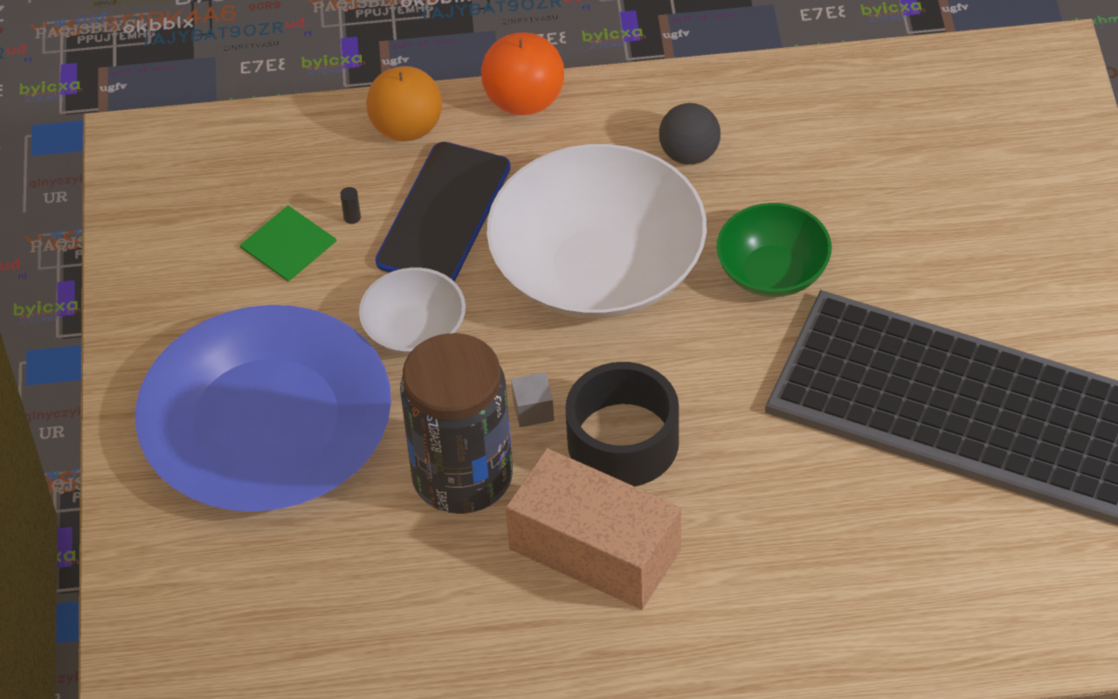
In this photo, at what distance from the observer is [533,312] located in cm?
242.0

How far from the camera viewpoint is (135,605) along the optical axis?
7.403 feet

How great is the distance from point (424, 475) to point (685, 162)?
0.41 meters

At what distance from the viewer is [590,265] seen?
8.019ft

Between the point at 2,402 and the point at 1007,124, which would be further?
the point at 2,402

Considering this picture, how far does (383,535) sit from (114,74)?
4.414 feet

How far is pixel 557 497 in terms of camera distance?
2.23 metres

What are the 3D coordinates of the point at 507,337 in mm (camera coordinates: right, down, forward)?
(-43, -10, 2405)

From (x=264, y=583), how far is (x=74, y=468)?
0.91 meters

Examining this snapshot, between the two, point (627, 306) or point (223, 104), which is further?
point (223, 104)

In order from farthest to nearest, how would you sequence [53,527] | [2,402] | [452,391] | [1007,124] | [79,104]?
[79,104] → [53,527] → [2,402] → [1007,124] → [452,391]

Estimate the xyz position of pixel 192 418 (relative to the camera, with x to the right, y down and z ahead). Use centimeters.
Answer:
(-30.1, 5.6, 236.0)

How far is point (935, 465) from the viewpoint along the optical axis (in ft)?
7.56

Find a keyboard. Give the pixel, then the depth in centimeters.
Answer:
[955, 404], 232.6 centimeters

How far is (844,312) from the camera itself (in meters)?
2.39

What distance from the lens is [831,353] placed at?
2.36m

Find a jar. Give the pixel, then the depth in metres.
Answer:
(457, 423), 2.199 metres

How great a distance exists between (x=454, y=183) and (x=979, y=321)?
0.47m

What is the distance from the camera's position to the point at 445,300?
7.927 ft
